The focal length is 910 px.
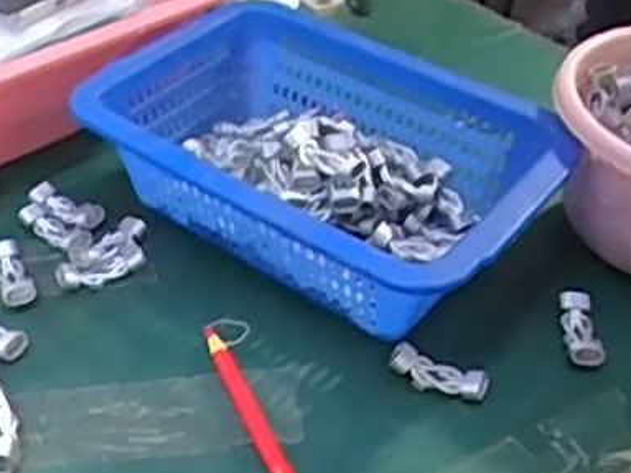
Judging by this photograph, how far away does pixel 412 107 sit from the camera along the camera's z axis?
0.49 metres

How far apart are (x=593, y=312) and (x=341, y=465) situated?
154mm

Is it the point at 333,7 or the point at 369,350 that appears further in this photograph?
the point at 333,7

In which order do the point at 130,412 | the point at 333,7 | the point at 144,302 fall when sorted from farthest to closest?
the point at 333,7, the point at 144,302, the point at 130,412

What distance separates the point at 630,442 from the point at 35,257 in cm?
29.9

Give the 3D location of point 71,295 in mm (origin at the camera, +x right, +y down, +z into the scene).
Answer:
(-121, 29, 447)

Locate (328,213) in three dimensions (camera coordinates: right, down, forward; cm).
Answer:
(0.7, -1.1, 45.8)

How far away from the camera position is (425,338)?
428 mm

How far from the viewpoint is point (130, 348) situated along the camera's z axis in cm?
42.7

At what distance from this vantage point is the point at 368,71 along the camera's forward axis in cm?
50.6

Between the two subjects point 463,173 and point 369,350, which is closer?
point 369,350

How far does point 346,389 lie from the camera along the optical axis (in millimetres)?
416

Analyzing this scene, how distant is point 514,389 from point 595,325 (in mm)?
58

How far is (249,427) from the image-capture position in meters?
0.39

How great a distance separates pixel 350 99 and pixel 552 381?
0.627 feet

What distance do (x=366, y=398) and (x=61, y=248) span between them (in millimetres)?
176

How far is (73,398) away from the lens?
402 mm

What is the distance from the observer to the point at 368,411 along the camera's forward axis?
40.8cm

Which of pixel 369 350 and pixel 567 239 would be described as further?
pixel 567 239

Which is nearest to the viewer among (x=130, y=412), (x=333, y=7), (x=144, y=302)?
(x=130, y=412)

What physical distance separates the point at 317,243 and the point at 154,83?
0.16 meters

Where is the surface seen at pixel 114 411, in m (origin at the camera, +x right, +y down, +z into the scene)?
(-0.089, 0.077, 0.399)

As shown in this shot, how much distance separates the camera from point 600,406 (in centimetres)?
41.6
